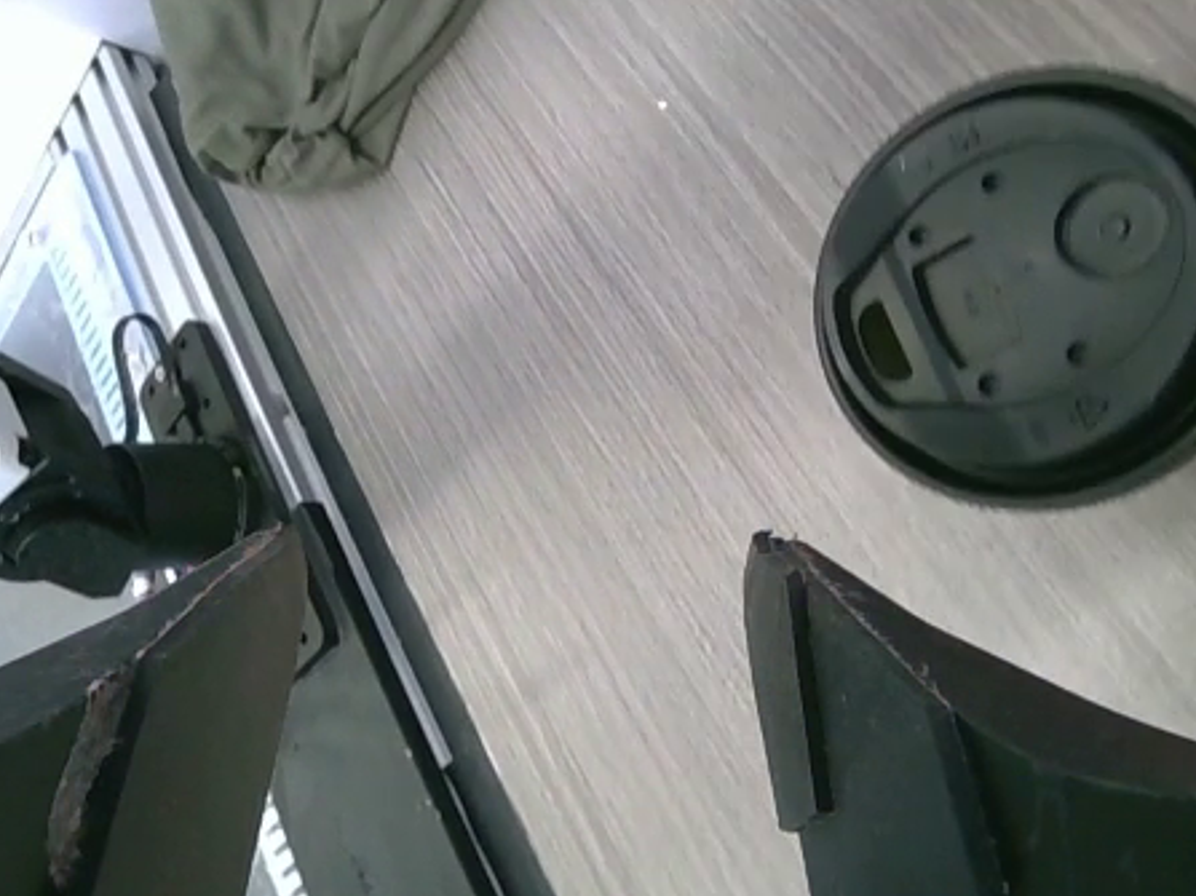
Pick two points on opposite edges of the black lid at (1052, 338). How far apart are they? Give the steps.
True size ≈ 8.5 cm
Opposite edges: (1052, 70), (1052, 504)
Size in the image = 504 - 70 = 434 px
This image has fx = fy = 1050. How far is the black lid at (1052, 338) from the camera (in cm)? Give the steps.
Depth = focal length · true size / size in the image = 1050 · 8.5 / 434 = 20.6 cm
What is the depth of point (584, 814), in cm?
39.5
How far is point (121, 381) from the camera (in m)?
0.610
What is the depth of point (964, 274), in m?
0.209
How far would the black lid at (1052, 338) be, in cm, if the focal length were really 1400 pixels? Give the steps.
Depth = focal length · true size / size in the image = 1400 · 8.5 / 434 = 27.4 cm
